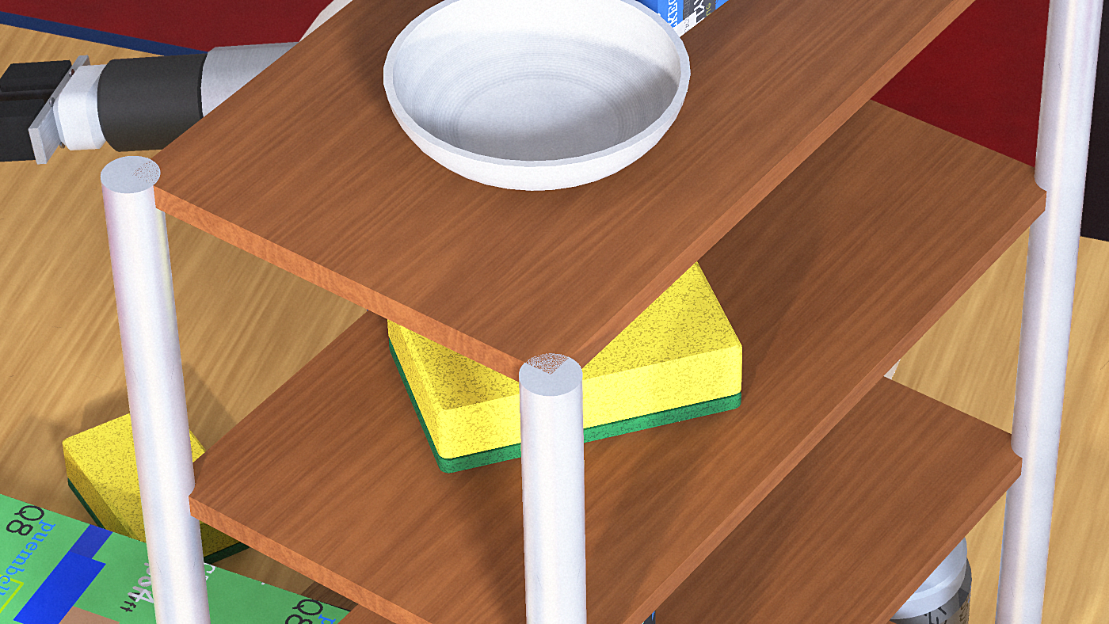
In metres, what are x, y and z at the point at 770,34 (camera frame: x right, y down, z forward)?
(0.073, -0.094, 1.253)

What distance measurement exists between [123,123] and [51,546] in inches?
9.68

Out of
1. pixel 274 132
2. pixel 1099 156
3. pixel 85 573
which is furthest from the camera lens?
pixel 1099 156

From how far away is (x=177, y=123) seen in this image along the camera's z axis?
190.9cm

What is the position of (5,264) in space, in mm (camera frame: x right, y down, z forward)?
(-304, -26, 2047)

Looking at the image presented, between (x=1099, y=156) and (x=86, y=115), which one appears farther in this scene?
(x=1099, y=156)

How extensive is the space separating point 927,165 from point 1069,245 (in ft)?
0.207

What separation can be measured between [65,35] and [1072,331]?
1425 millimetres

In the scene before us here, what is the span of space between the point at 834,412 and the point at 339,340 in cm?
18.2

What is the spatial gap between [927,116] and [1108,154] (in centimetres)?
61.5

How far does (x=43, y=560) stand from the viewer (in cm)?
178.4

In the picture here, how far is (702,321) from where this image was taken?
51.57 inches

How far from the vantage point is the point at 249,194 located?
1.193m

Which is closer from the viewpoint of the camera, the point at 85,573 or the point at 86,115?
the point at 85,573

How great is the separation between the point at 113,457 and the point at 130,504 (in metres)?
0.037

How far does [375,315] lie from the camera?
53.51 inches

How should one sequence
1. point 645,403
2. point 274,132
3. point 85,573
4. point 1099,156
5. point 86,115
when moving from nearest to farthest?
point 274,132, point 645,403, point 85,573, point 86,115, point 1099,156

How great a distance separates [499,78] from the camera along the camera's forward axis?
1229mm

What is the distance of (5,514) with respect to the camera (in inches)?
71.18

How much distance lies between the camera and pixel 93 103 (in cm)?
191.8

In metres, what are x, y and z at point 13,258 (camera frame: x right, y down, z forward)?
(-0.300, -0.030, 2.051)

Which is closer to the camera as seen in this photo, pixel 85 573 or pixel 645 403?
pixel 645 403

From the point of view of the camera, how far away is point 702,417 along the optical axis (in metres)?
1.315
